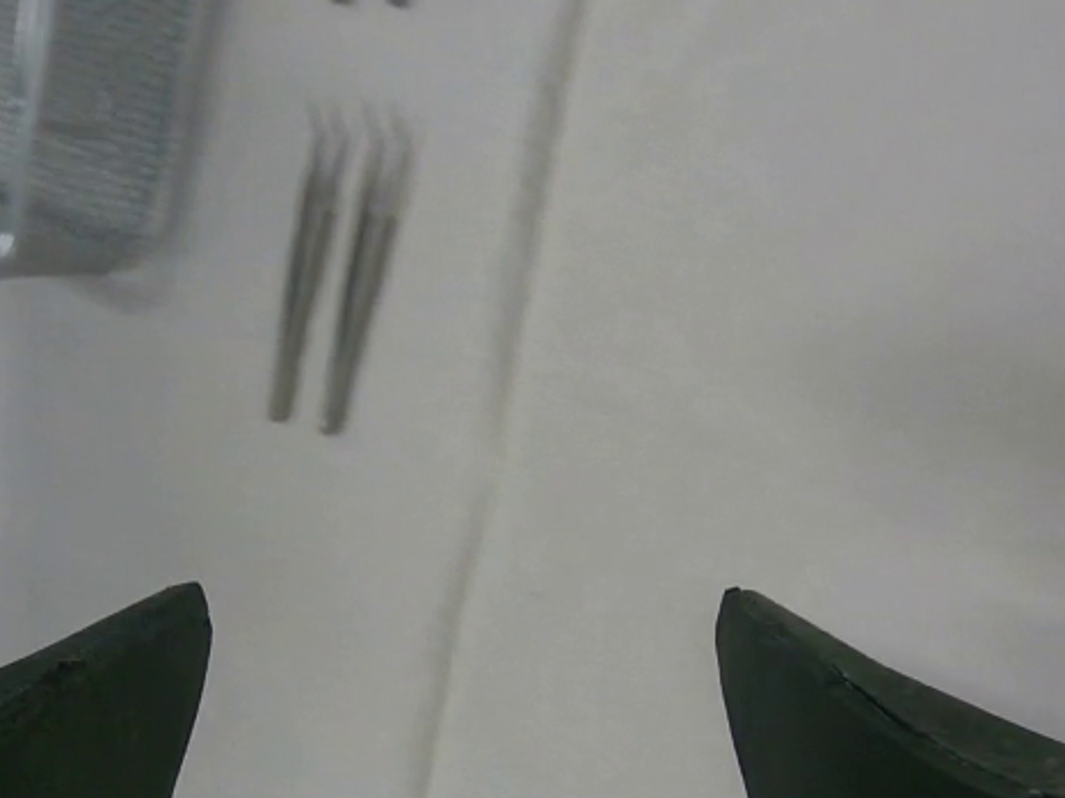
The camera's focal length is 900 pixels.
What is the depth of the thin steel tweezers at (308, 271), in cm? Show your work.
Physical span ≈ 11.6 cm
Endpoints: (283, 422), (334, 116)
Span in pixels = √((334 - 283)² + (422 - 116)²) = 310 px
Depth = focal length · physical span / span in pixels = 900 · 11.6 / 310 = 33.7 cm
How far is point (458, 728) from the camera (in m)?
0.323
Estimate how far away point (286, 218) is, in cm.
34.6
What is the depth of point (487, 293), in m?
0.302
